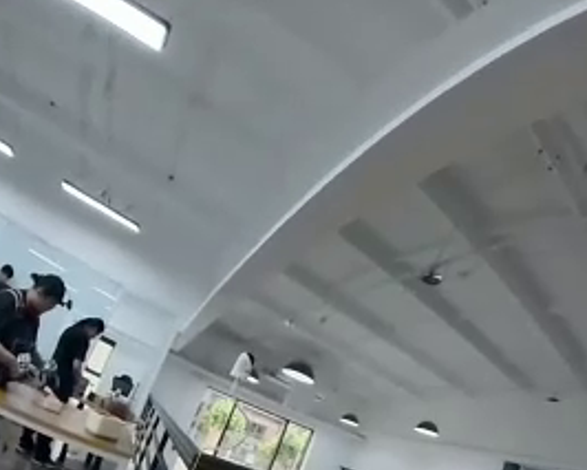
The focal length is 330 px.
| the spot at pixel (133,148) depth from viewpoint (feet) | 15.8 |
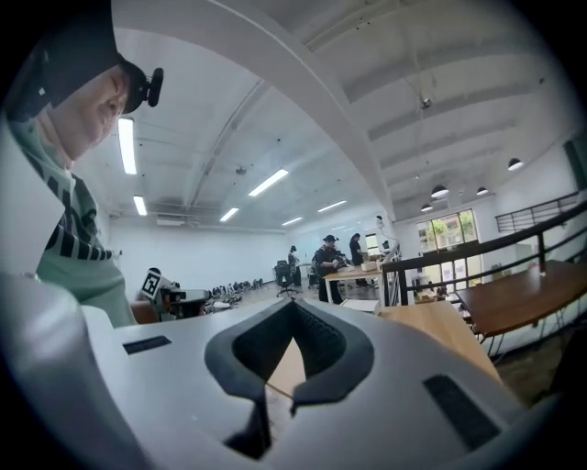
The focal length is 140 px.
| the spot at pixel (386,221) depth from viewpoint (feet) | 16.1 |
